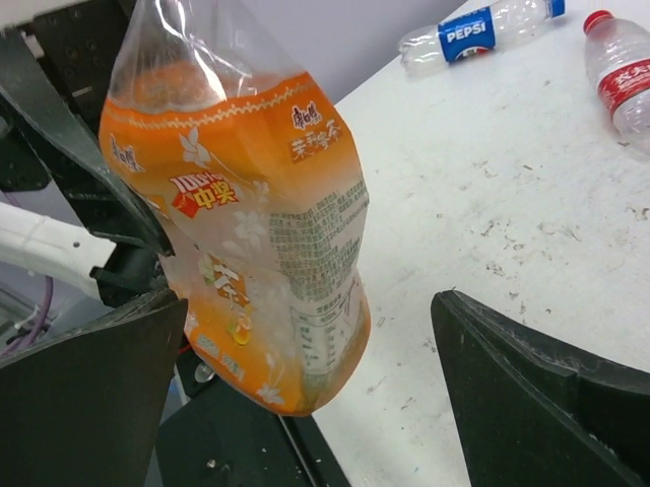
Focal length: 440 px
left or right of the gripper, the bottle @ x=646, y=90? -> right
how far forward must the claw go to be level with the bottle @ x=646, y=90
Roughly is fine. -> 0.29 metres
